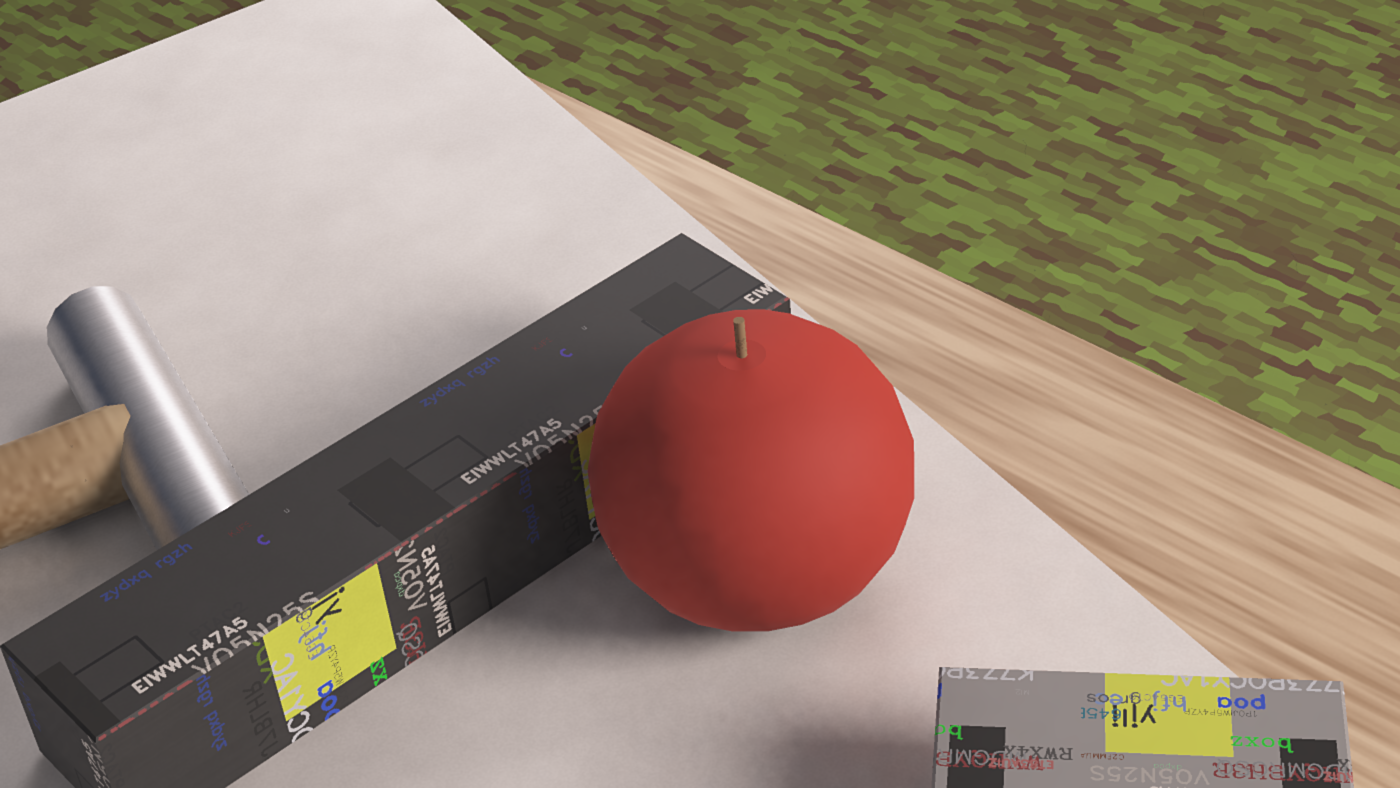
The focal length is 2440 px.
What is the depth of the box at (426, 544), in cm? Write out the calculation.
True span ≈ 5.5 cm
Edge pixels: (356, 429), (473, 621)
Span in pixels = √((473 − 356)² + (621 − 429)²) = 225 px
Depth = focal length × true span ÷ span in pixels = 2440 × 5.5 ÷ 225 = 59.6 cm
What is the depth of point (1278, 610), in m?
0.583
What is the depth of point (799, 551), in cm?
54.8
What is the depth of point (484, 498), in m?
0.581
